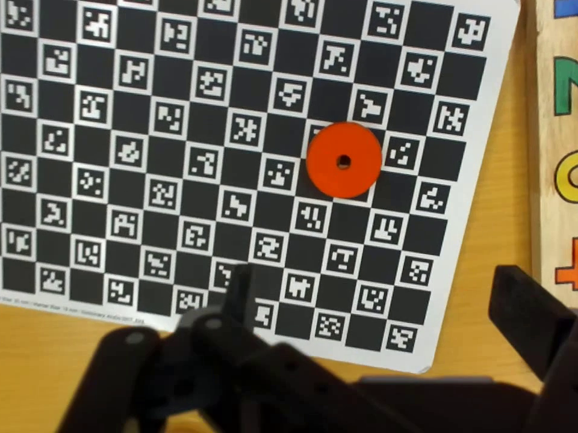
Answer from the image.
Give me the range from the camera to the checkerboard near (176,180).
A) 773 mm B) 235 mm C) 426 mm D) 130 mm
B)
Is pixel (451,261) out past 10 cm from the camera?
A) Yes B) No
A)
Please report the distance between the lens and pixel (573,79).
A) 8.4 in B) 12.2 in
A)
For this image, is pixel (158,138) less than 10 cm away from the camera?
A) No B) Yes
A)
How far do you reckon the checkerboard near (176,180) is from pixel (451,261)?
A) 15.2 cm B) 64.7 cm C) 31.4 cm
A)
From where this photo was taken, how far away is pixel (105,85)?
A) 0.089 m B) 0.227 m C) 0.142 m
B)
